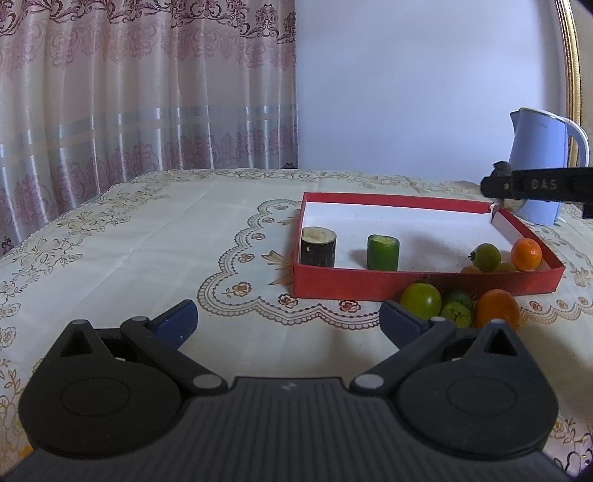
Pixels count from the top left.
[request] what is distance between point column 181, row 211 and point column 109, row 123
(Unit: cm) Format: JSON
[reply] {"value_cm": 54.3}
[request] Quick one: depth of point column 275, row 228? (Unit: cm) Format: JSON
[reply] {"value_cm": 36.5}
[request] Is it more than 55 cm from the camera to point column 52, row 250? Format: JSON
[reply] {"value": false}
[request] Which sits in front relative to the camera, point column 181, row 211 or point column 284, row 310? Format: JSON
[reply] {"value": "point column 284, row 310"}
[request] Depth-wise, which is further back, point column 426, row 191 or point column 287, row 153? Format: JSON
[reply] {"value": "point column 287, row 153"}
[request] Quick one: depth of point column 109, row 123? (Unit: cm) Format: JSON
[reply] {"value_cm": 66.5}
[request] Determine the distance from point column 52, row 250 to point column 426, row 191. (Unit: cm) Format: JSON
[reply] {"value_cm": 68.7}
